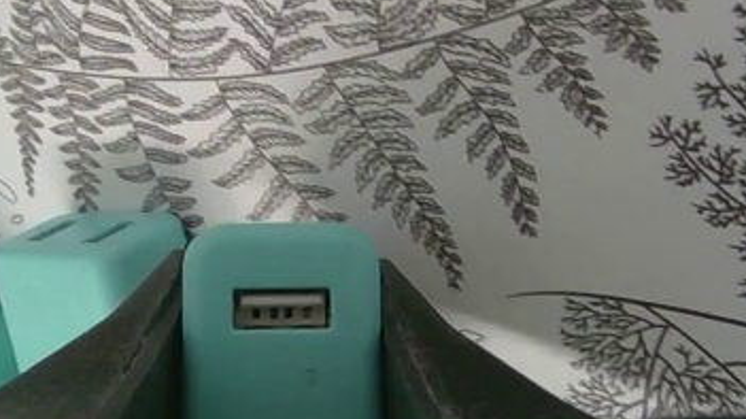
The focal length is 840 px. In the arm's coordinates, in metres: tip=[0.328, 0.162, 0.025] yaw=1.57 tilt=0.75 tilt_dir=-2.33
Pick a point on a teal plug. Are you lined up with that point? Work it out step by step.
Teal plug: at (281, 360)
Where the gripper would land if lowered vertically: (324, 246)
Gap right in the picture ≈ 0.021 m (measured parallel to the ground, though from here the point appears left of the landing spot)
Gap up in the picture ≈ 0.007 m (measured parallel to the ground, though from here the point appears below the landing spot)
Picture right, in the arm's axes = (cos(yaw), sin(yaw)) = (cos(1.57), sin(1.57)) = (0.001, 1.000)
Picture up, in the arm's axes = (-sin(yaw), cos(yaw)) = (-1.000, 0.001)
Move = gap right × picture right + gap up × picture up = 0.021 × (0.001, 1.000) + 0.007 × (-1.000, 0.001) = (-0.007, 0.021) m
Goal = tip + move = (0.328, 0.162) + (-0.007, 0.021) = (0.321, 0.183) m
Length of the move = √((-0.007)² + 0.021²) = 0.022 m
Lined up (within 0.02 m)? 0.022 ≥ 0.02, so no
